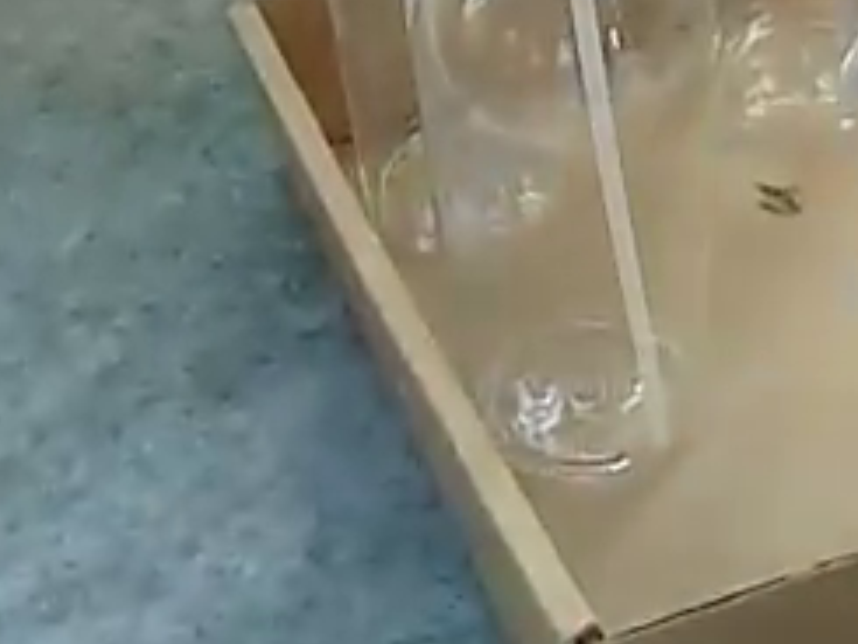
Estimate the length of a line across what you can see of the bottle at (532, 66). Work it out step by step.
Actual size ≈ 4.0 cm
Opposite edges: (418, 66), (716, 66)
Apparent size = 716 − 418 = 298 px
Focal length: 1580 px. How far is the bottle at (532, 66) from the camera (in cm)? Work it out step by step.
Distance = focal length × actual size ÷ apparent size = 1580 × 4.0 ÷ 298 = 21.2 cm
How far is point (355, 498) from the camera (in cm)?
26.7
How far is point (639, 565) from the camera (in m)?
0.249
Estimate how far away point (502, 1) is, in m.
0.198
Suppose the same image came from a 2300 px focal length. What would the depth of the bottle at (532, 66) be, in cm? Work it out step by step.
Distance = focal length × actual size ÷ apparent size = 2300 × 4.0 ÷ 298 = 30.9 cm
